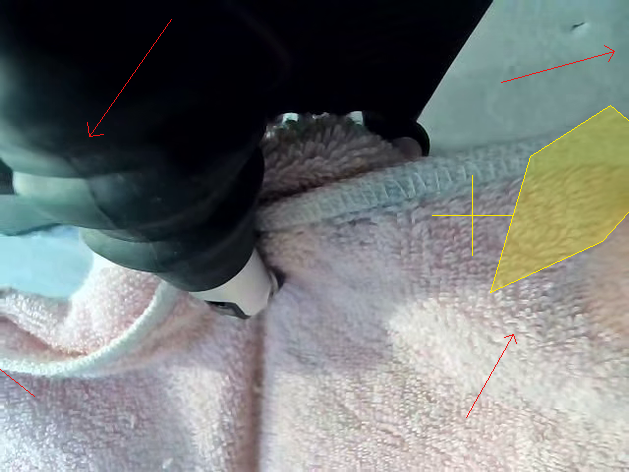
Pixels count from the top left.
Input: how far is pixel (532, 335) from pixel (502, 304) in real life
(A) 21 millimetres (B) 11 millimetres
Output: (B)
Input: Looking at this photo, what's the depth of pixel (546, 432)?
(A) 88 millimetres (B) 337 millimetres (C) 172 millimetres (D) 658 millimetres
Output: (A)
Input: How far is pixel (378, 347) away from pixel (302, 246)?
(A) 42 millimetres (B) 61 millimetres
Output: (A)
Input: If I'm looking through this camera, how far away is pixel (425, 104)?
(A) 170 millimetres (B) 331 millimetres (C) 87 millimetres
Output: (C)
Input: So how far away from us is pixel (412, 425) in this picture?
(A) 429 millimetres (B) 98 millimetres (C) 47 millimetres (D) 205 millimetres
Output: (B)
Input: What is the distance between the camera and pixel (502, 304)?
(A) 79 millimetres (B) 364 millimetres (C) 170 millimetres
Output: (A)
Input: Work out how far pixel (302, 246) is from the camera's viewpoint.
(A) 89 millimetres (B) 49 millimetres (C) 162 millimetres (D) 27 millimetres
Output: (A)
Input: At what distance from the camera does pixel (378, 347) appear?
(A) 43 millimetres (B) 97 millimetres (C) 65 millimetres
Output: (B)
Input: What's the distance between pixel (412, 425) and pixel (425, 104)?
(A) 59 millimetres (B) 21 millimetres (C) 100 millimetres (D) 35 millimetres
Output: (C)
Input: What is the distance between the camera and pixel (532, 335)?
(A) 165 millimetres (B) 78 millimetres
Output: (B)
